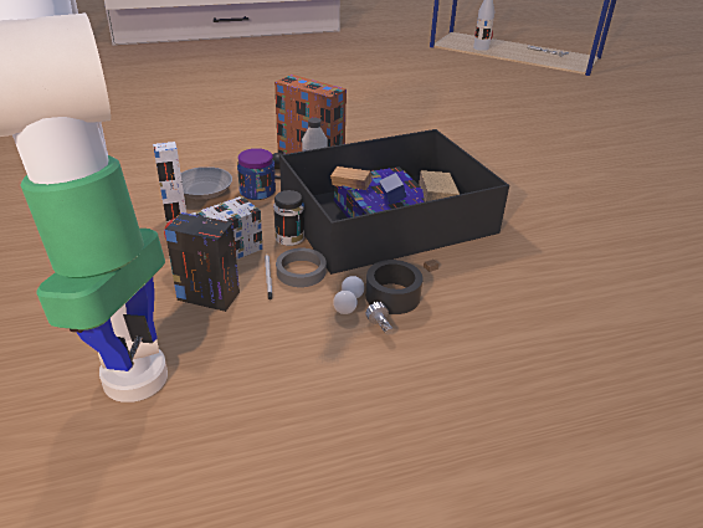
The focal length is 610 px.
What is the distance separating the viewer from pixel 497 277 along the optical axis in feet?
3.974

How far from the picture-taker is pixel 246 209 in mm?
1210

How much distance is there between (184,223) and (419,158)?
0.676 metres

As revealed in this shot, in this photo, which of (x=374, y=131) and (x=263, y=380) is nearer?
(x=263, y=380)

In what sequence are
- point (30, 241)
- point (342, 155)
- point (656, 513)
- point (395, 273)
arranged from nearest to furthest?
point (656, 513) → point (395, 273) → point (30, 241) → point (342, 155)

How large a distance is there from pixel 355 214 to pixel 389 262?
0.636 ft

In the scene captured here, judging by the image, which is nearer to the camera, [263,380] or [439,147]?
[263,380]

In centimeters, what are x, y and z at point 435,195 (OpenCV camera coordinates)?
(17.6, -14.3, 128.3)

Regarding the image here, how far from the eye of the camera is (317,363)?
39.67 inches

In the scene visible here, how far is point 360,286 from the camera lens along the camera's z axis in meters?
1.121

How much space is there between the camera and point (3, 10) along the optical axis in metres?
0.413

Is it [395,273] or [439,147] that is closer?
[395,273]

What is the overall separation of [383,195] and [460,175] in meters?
0.220

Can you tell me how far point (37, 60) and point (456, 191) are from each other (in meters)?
0.993

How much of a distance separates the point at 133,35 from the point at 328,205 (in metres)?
1.398

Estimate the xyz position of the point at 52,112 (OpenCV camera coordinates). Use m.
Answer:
(-0.203, -0.103, 0.412)

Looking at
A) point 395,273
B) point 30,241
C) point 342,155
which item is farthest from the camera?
point 342,155

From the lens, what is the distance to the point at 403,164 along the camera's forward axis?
150.1 cm

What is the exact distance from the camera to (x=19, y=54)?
0.390 meters

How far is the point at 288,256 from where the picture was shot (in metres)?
1.217

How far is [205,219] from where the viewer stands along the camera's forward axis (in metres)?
1.059

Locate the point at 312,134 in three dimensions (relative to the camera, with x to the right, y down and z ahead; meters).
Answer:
(-0.090, -0.299, 1.409)

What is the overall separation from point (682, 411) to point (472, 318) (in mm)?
356
